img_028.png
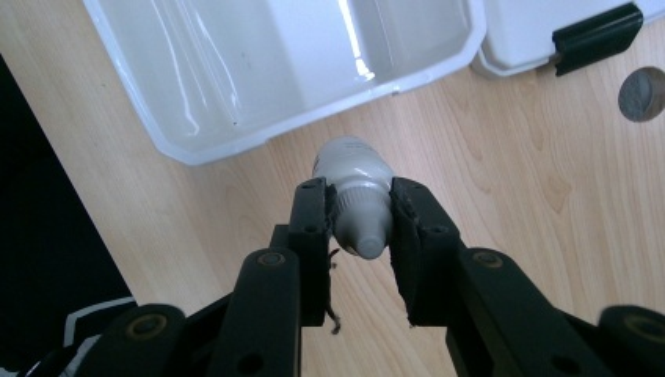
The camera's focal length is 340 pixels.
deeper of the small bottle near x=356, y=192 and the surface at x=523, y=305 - The small bottle near x=356, y=192
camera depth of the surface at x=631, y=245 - 343 mm
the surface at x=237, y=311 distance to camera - 57 mm
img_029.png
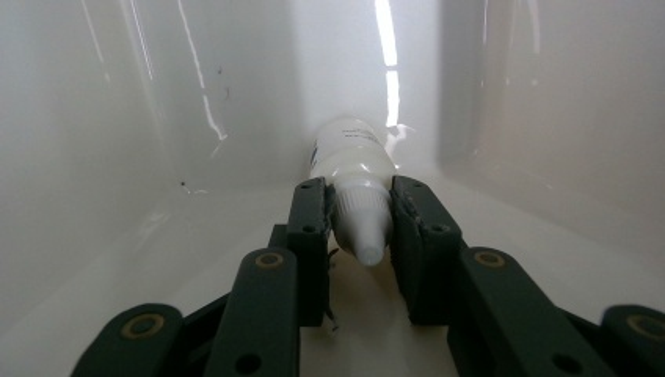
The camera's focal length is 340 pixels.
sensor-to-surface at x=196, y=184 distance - 163 mm
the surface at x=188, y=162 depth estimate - 160 mm
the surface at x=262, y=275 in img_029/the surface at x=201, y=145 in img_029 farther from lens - The surface at x=201, y=145 in img_029
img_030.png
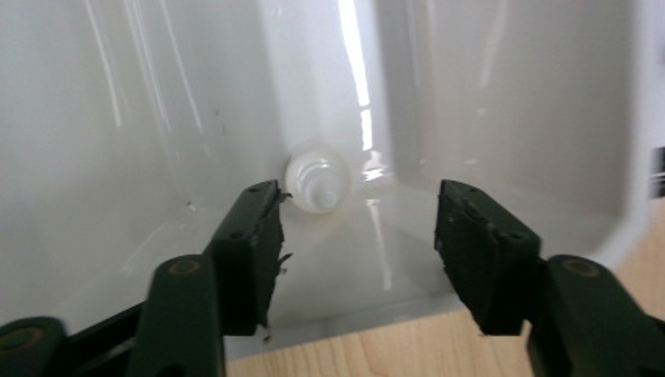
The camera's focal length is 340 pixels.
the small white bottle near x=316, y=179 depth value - 175 mm
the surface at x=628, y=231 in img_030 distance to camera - 92 mm
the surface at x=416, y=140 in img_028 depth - 305 mm
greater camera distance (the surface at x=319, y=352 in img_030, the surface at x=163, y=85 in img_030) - The surface at x=319, y=352 in img_030
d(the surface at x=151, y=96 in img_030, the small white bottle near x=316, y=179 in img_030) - 103 mm
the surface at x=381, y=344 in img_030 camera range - 236 mm
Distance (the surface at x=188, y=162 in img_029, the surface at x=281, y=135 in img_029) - 45 mm
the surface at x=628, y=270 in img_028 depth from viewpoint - 349 mm
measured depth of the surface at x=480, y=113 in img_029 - 161 mm
